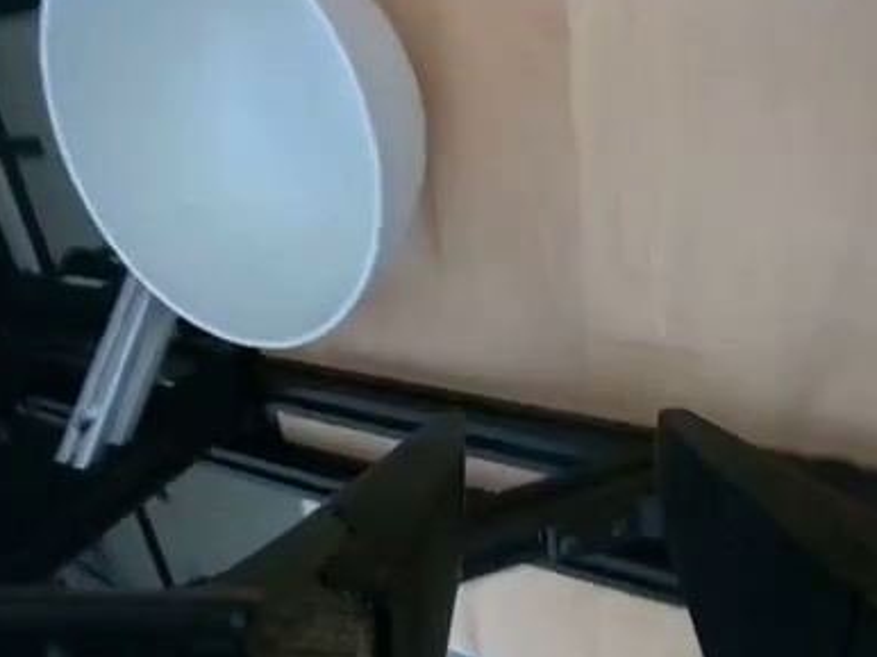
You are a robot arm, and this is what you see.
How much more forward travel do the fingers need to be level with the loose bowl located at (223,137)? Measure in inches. 8.9 in.
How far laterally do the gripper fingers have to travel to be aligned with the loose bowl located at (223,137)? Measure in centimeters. Left by 12.5 cm.
